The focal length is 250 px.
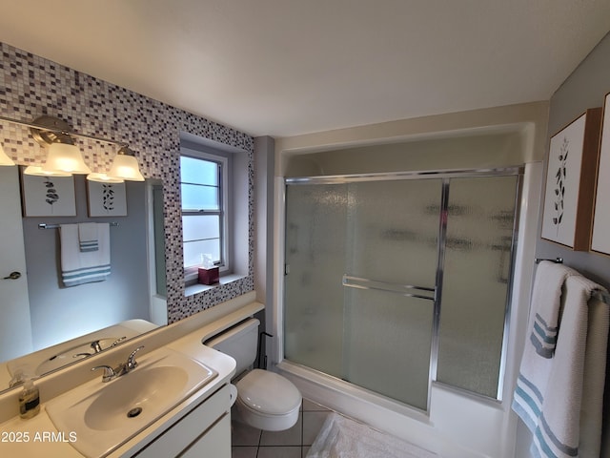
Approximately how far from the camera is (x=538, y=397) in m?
1.03

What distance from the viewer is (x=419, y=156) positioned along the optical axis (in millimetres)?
2168

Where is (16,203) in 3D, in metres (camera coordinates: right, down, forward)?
(-1.18, -0.10, 1.01)

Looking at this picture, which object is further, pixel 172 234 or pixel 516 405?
pixel 172 234

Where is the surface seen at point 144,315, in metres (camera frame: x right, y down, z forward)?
(-0.94, 0.50, 1.44)

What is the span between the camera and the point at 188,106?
1502mm

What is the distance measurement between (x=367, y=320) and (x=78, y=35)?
7.44 feet

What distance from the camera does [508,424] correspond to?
1.50 meters

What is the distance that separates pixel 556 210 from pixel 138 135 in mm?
2089

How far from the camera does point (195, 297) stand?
1.73m

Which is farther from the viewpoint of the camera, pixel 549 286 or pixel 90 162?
pixel 90 162

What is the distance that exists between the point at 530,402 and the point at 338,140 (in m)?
1.78

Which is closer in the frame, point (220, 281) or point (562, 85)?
point (562, 85)

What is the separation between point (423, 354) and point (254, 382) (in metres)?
1.26

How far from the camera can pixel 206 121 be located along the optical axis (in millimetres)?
1725

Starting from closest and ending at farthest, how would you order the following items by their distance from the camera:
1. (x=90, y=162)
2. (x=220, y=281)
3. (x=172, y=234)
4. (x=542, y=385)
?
(x=542, y=385) → (x=90, y=162) → (x=172, y=234) → (x=220, y=281)

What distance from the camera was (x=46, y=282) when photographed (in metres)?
1.09

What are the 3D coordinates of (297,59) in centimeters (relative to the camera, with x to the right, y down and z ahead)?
(-3, -69, 100)

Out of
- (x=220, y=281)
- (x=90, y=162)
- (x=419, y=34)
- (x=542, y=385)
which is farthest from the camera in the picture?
(x=220, y=281)

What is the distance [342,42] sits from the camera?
891 millimetres

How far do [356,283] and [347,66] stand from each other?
1532 millimetres

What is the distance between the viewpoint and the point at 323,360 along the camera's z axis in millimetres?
2221

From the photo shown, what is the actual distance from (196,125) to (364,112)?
1.11m
